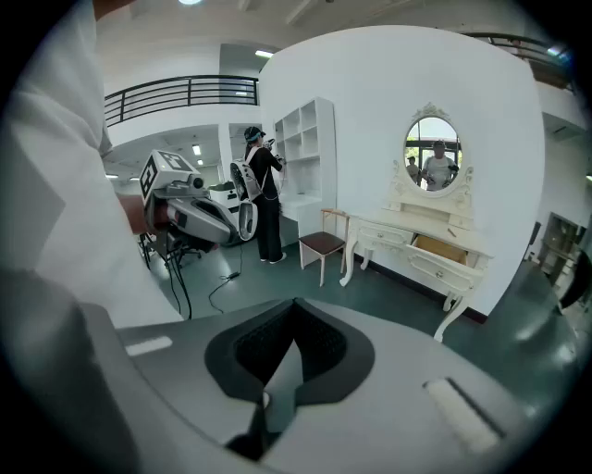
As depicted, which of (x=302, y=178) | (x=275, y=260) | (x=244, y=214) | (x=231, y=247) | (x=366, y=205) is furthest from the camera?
(x=231, y=247)

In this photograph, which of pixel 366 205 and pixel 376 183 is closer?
pixel 376 183

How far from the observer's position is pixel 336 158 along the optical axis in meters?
1.506

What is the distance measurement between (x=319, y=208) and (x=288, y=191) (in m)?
0.756

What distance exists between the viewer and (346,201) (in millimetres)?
1599

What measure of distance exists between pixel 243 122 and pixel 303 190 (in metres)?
2.214

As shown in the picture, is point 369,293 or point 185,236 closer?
point 185,236

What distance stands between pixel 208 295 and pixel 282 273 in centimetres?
89.2

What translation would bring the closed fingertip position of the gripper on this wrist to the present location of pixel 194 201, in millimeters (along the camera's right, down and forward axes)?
(-150, -104, 78)

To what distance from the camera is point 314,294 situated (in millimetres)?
1305

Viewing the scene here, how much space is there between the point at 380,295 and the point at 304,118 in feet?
6.930

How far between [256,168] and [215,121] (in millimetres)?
2190

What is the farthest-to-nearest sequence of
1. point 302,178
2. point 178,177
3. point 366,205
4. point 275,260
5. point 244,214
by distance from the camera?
1. point 302,178
2. point 275,260
3. point 244,214
4. point 366,205
5. point 178,177

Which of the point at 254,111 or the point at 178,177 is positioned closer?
the point at 178,177

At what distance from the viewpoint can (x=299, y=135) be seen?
1.542 meters

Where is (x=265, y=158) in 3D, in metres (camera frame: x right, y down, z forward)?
(-0.324, -0.799, 1.352)

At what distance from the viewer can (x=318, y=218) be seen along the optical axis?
162.1 centimetres

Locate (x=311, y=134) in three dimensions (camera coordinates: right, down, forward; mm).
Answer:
(172, -1179, 1443)

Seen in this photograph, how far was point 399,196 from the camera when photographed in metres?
1.033

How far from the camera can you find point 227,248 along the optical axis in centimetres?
229.4

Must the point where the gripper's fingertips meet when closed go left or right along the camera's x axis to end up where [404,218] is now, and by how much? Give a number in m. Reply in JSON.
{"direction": "right", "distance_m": 0.788}

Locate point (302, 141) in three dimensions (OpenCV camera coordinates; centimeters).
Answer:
(7.4, -111.6, 149.0)

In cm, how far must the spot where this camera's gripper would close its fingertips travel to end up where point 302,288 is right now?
138.3

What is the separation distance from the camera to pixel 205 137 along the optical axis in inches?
110.78

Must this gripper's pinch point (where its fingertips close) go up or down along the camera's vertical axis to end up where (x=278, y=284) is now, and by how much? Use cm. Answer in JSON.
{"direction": "down", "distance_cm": 49.5}

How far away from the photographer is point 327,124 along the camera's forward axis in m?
1.295

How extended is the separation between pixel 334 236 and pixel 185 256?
2.541 metres
